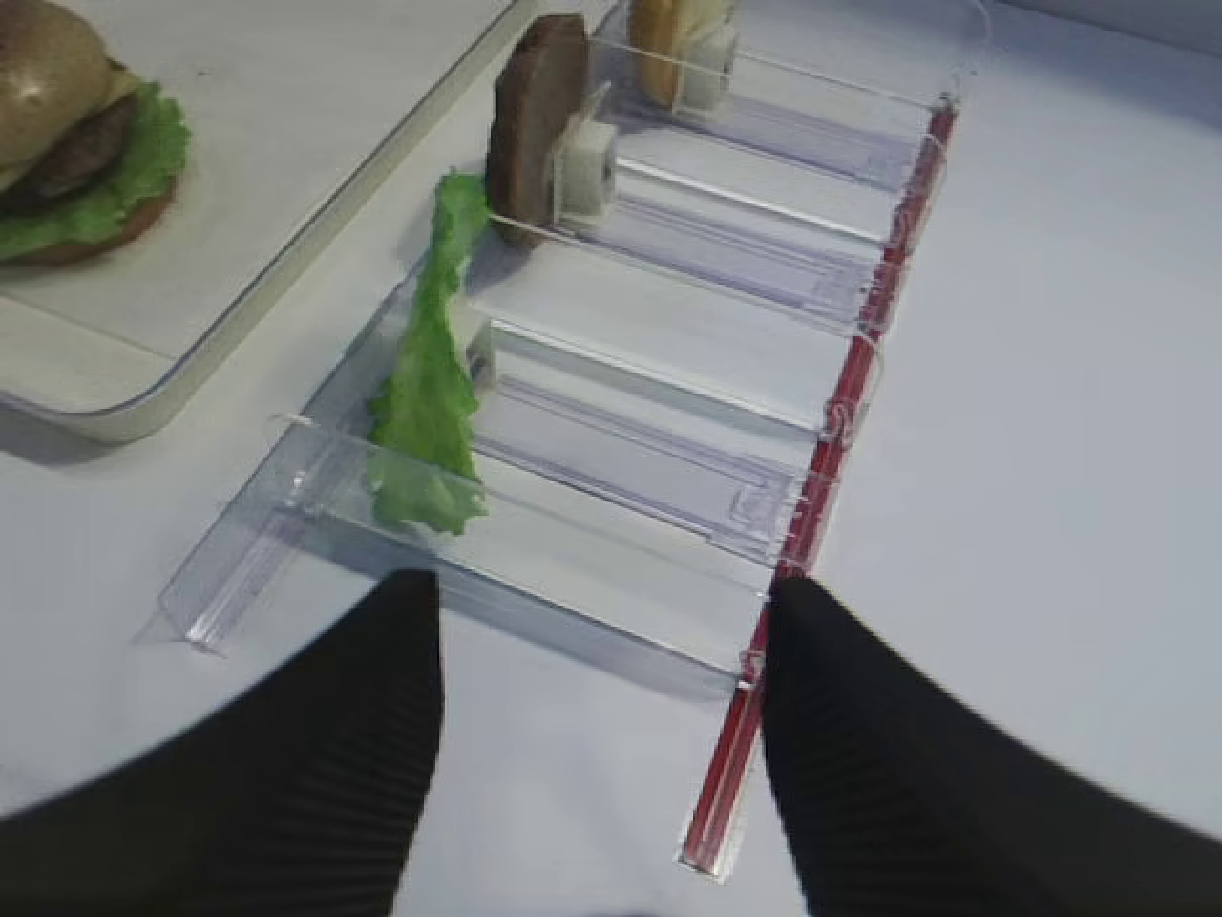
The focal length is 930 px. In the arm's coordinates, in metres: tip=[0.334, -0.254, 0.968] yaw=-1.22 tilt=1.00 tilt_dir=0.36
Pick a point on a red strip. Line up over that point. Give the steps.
Red strip: at (711, 826)
Going straight down, the gripper lands at: (620, 879)
Error right in the image ≈ 0.026 m
Error up in the image ≈ 0.014 m
Image right, in the arm's axes = (cos(yaw), sin(yaw)) = (cos(-1.22), sin(-1.22)) = (0.344, -0.939)
Image up, in the arm's axes = (-sin(yaw), cos(yaw)) = (0.939, 0.344)
Move = error right × image right + error up × image up = 0.026 × (0.344, -0.939) + 0.014 × (0.939, 0.344) = (0.022, -0.020) m
New position = tip + move = (0.334, -0.254) + (0.022, -0.020) = (0.356, -0.274) m
Length of the move = √(0.022² + (-0.020)²) = 0.030 m
Lined up before moving (within 0.02 m)? 0.030 ≥ 0.02, so no
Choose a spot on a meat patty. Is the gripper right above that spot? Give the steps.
Meat patty: at (86, 153)
Going straight down, the gripper lands at: (620, 879)
Error right in the image ≈ -0.206 m
Error up in the image ≈ 0.251 m
Image right, in the arm's axes = (cos(yaw), sin(yaw)) = (cos(-1.22), sin(-1.22)) = (0.344, -0.939)
Image up, in the arm's axes = (-sin(yaw), cos(yaw)) = (0.939, 0.344)
Move = error right × image right + error up × image up = -0.206 × (0.344, -0.939) + 0.251 × (0.939, 0.344) = (0.165, 0.280) m
New position = tip + move = (0.334, -0.254) + (0.165, 0.280) = (0.499, 0.026) m
Length of the move = √(0.165² + 0.280²) = 0.325 m
Lined up (within 0.02 m)? 0.325 ≥ 0.02, so no
